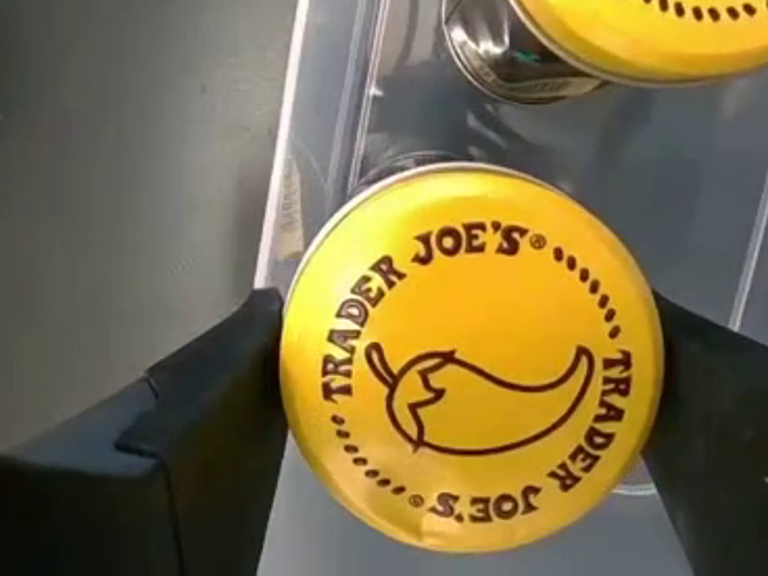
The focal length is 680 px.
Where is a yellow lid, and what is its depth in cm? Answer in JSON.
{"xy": [474, 337], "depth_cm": 8.1}
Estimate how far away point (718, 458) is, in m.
0.076
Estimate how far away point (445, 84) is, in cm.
19.0
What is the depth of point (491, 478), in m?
0.083
